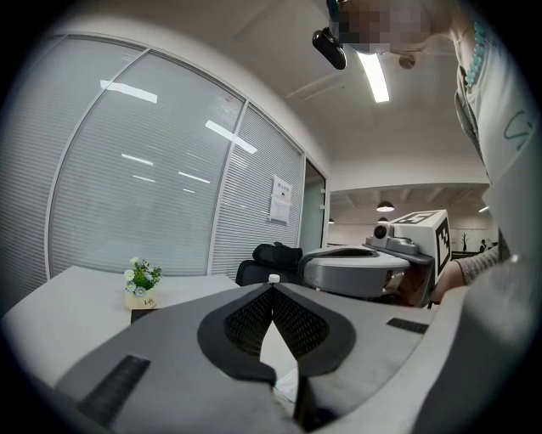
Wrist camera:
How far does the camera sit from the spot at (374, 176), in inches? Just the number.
79.7
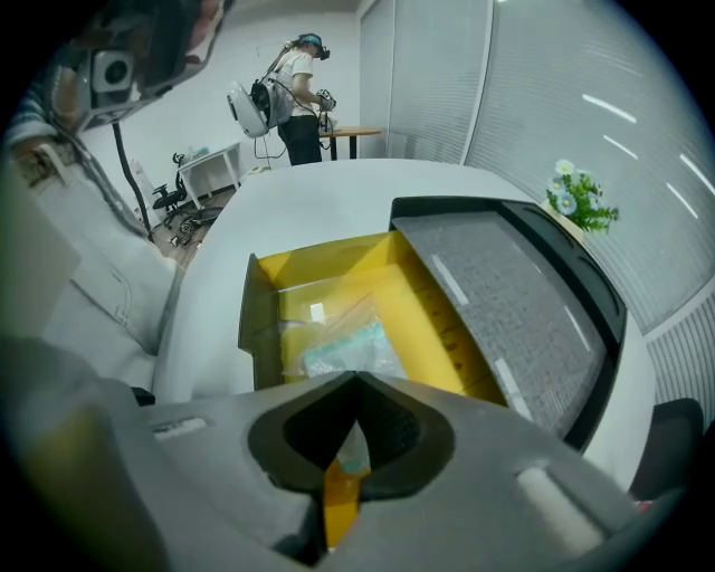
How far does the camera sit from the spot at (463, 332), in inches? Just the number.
5.3
